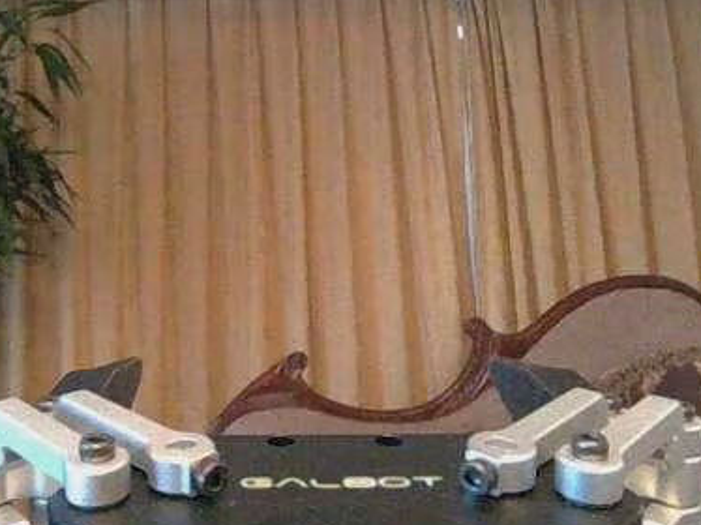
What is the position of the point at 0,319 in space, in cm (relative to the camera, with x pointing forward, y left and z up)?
(266.9, 130.6, -21.6)

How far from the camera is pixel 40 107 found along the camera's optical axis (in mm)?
2259

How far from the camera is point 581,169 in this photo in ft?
9.78

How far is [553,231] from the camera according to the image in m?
2.97

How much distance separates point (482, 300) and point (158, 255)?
124.2cm

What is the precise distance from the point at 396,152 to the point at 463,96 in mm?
353

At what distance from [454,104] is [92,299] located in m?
1.59

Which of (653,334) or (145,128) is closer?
(653,334)

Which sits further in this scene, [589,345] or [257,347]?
[257,347]

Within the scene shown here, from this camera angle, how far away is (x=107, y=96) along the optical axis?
2.78 metres

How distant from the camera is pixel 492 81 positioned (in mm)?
2949

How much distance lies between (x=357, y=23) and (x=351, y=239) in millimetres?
864

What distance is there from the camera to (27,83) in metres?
2.72

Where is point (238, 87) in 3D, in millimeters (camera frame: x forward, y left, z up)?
(2831, 438, 689)

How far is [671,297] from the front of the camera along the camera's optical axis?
2394 millimetres

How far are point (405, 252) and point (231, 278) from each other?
2.207ft

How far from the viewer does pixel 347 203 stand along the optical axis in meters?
2.85

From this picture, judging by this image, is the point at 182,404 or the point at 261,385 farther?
the point at 182,404

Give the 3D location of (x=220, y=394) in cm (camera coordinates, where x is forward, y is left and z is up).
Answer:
(274.9, 48.6, -48.7)

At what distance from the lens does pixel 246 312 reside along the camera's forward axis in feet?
9.12

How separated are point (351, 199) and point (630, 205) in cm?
110.4
